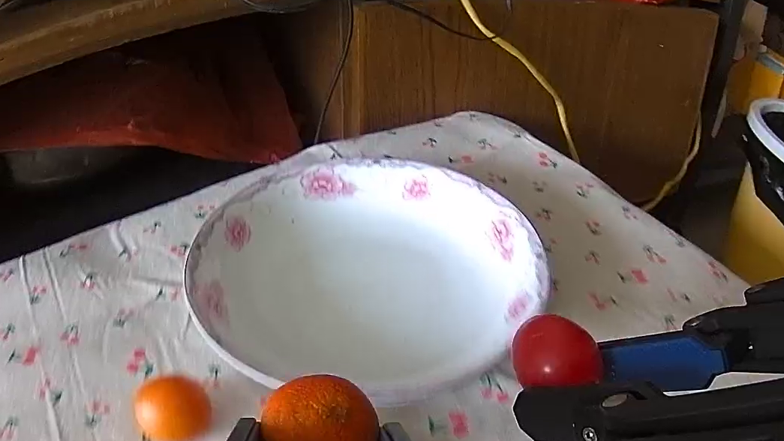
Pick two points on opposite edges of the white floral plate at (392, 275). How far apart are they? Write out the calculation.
Actual size ~ 17.8 cm
Opposite edges: (189, 248), (542, 308)
Apparent size = sqrt((542 - 189)**2 + (308 - 248)**2) = 358 px
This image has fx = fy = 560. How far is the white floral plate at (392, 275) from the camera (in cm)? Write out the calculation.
Distance from the camera = focal length * actual size / apparent size = 560 * 17.8 / 358 = 27.8 cm
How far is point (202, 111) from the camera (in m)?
0.436
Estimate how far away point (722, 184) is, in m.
0.656
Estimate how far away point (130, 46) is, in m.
0.437
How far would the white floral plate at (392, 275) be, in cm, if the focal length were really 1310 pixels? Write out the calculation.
Distance from the camera = focal length * actual size / apparent size = 1310 * 17.8 / 358 = 65.1 cm
